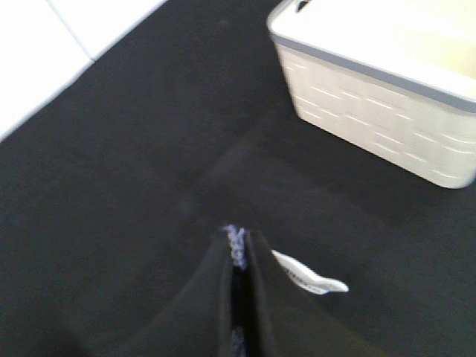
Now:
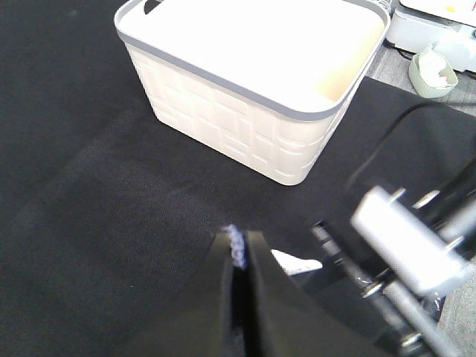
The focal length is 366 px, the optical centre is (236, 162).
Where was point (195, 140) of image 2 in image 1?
[339, 138]
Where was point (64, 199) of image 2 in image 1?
[216, 191]
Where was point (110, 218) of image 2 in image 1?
[256, 211]
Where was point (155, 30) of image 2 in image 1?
[302, 29]
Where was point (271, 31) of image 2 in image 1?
[429, 19]
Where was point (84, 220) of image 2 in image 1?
[233, 211]
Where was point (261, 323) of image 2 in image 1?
on the gripper
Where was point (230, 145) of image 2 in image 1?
[380, 143]
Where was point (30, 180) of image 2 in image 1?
[188, 173]
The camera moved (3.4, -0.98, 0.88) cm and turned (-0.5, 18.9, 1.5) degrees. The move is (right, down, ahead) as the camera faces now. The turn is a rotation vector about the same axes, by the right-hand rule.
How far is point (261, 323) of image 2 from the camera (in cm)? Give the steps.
In image 1: it moves with the camera, so can't triangulate
Depth ~ 7.0 cm
